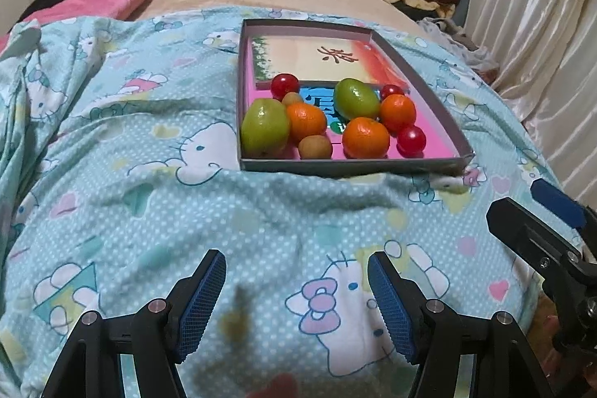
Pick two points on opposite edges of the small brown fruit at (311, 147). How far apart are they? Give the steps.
Actual size ≈ 2.8 cm
Opposite edges: (298, 147), (332, 147)
Size in pixels = 332 - 298 = 34 px
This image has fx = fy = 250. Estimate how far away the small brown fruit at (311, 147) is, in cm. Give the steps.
Distance = focal length × actual size / size in pixels = 250 × 2.8 / 34 = 20.6 cm
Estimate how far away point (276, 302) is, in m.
0.152
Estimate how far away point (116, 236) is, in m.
0.153
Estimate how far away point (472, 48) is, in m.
0.996
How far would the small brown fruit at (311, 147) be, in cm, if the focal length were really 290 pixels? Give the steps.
Distance = focal length × actual size / size in pixels = 290 × 2.8 / 34 = 23.9 cm
